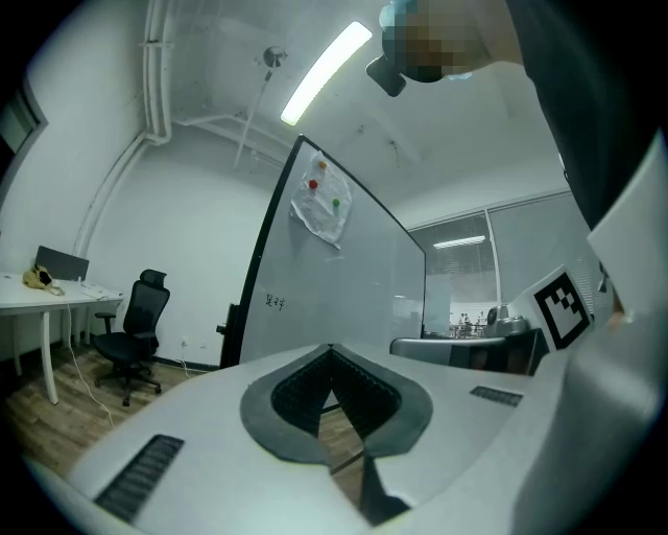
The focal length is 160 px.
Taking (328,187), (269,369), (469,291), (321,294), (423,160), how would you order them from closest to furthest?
(269,369) < (321,294) < (328,187) < (469,291) < (423,160)

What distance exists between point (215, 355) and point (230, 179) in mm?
2475

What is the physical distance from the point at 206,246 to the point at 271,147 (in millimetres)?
1800

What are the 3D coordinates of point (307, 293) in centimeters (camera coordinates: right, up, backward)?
(-6.6, -6.8, -41.7)

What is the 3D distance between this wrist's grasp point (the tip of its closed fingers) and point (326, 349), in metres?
0.014

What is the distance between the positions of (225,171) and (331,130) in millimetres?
1678

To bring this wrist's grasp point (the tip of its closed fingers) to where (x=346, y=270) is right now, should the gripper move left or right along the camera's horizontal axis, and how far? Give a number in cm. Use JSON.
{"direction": "right", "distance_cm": 4.0}

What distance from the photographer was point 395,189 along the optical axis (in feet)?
7.948

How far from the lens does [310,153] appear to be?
1.511ft

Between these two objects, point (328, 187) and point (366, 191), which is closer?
point (328, 187)

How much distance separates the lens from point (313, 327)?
0.421m

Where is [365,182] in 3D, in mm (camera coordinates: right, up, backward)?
(672, 1692, -2839)

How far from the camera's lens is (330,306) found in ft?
1.535

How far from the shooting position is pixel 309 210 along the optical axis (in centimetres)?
44.1

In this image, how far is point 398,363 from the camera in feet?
0.228

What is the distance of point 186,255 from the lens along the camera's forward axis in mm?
1523

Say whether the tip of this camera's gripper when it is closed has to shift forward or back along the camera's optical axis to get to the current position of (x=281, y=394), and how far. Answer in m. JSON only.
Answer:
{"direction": "back", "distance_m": 0.055}

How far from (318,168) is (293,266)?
0.347m

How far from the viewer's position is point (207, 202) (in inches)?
66.79

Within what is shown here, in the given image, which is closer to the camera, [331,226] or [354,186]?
[331,226]

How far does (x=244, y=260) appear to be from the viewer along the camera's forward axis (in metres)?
2.003

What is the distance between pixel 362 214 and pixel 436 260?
158.4 cm

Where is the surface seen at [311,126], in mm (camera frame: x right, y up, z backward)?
(-299, 2098, -1864)

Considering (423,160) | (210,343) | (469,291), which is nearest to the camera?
(469,291)

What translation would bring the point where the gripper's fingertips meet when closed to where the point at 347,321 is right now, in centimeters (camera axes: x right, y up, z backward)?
(4.3, -12.6, -40.2)

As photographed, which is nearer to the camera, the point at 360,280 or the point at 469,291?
the point at 360,280

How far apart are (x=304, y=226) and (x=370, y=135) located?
96.60 inches
